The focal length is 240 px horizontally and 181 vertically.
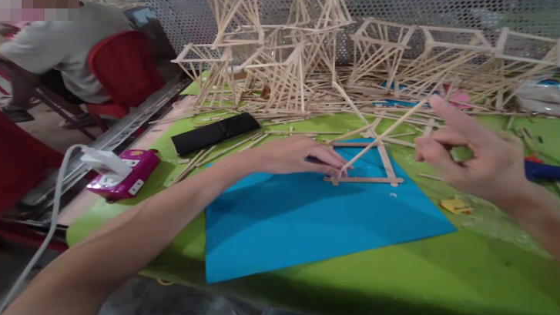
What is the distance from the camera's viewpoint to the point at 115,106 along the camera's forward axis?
1.326 metres

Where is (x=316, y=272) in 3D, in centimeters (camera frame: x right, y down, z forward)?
(4.0, 16.3, 28.9)

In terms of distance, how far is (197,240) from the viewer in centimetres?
32.6

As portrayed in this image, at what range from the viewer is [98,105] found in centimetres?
137.6

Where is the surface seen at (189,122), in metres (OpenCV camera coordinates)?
(-0.194, -0.102, 0.512)

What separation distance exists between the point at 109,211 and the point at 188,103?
32.3 centimetres

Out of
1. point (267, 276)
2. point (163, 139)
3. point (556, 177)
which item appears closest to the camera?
point (267, 276)

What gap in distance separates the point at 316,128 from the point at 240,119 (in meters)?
0.278

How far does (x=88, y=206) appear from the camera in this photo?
376 millimetres

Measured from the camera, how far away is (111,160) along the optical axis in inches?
13.21

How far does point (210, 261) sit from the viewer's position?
30.3cm

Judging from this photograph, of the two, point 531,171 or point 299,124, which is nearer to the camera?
point 531,171

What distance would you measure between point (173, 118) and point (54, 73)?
129.2 centimetres

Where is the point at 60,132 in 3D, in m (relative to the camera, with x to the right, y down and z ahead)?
(-1.585, -0.245, 1.744)

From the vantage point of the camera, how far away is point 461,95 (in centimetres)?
50.1

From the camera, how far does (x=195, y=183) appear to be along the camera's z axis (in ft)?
1.011

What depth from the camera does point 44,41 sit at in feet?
2.808

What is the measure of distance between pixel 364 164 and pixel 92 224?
1.326 ft

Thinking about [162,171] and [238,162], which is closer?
[238,162]

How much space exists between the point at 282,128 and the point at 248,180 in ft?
0.508

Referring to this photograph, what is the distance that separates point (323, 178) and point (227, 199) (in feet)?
0.479

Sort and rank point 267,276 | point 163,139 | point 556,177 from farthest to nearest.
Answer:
point 163,139
point 556,177
point 267,276

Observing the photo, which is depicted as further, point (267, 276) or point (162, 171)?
point (162, 171)
